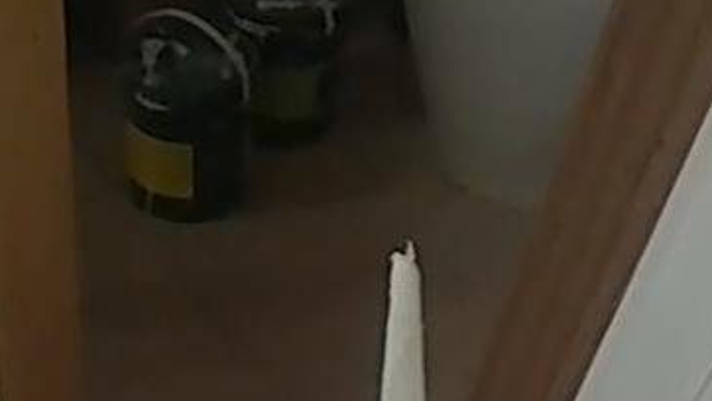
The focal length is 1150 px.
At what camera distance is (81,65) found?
1479mm

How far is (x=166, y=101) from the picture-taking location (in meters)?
1.377

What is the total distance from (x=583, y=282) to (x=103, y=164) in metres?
1.331

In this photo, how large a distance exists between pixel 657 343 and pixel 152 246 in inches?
47.57

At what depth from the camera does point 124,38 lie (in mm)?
1444

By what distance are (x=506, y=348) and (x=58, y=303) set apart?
30.9 centimetres

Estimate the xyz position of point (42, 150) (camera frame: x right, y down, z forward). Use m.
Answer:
(-0.128, -0.020, 0.455)

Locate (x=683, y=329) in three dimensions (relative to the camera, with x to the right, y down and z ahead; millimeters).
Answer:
(72, 28, 272)

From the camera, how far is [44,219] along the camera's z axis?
0.483 metres

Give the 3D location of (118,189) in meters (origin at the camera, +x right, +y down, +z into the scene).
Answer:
(-0.313, -0.013, 1.491)

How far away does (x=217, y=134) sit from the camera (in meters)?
1.416

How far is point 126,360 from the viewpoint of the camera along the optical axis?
4.261 feet

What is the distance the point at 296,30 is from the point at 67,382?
0.977 metres

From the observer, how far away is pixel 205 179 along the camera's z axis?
4.724 ft

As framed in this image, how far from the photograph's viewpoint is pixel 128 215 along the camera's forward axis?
4.810 ft

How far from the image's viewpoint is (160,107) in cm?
137.8

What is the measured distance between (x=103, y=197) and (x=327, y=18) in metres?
0.377
